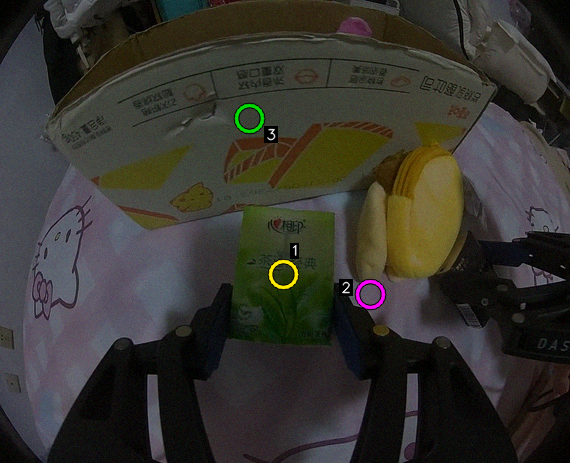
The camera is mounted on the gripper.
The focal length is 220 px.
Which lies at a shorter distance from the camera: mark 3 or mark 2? Mark 3
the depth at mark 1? 107 millimetres
